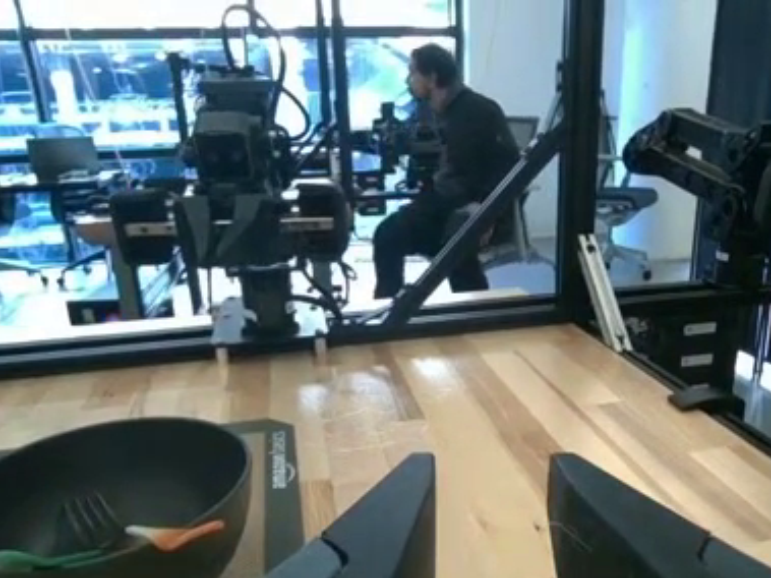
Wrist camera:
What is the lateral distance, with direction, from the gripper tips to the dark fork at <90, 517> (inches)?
It's 8 inches to the left.
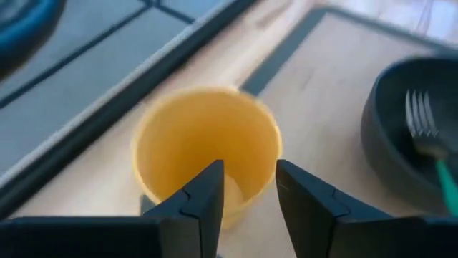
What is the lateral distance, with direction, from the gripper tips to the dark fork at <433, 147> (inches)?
It's 7 inches to the right.
